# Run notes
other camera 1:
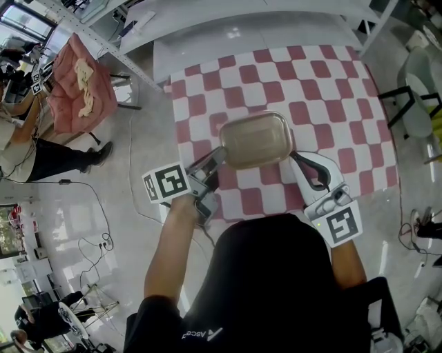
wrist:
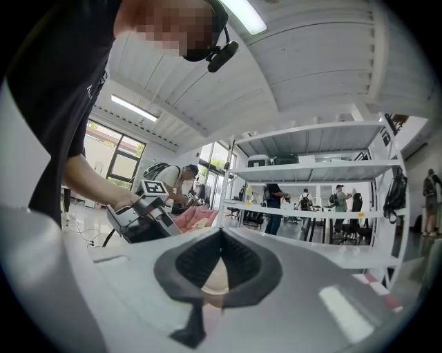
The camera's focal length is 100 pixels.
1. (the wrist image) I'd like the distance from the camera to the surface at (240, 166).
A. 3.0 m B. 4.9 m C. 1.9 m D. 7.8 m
D.
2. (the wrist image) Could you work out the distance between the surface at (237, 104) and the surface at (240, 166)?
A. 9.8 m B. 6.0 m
B.
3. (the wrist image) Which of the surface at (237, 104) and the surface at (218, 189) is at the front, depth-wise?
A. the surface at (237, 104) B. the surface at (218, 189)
A.
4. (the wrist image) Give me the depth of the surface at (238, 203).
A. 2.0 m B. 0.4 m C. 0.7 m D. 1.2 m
D.
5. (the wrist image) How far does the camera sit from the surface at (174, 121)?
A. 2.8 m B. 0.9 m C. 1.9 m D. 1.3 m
A.
